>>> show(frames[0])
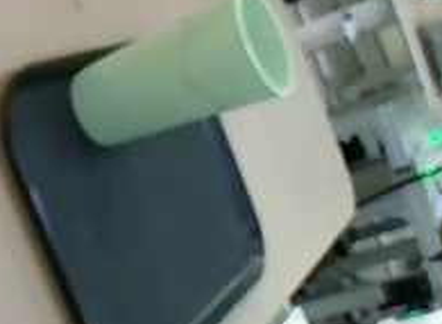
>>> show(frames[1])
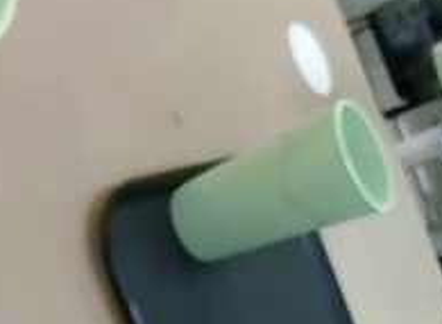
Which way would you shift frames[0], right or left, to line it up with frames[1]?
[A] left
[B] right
[B] right
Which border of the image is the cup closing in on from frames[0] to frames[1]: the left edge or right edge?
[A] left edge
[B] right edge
[B] right edge
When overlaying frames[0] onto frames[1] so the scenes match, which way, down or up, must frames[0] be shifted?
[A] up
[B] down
[B] down
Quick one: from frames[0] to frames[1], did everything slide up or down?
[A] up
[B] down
[B] down
